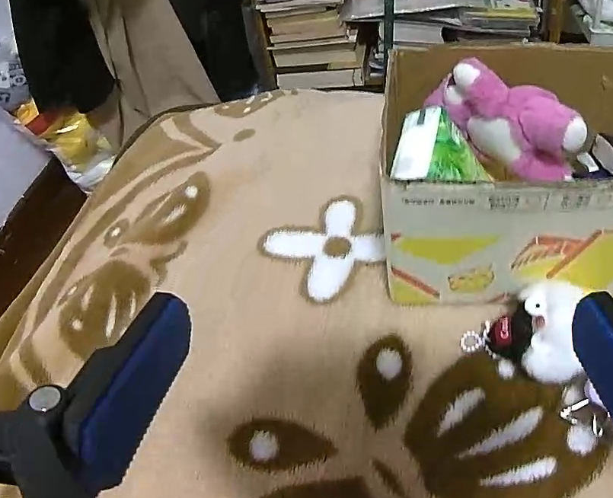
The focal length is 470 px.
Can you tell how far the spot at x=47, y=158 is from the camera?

about 1.129 metres

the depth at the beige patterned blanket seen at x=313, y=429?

about 0.263 metres

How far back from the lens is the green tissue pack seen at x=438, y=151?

about 0.223 metres

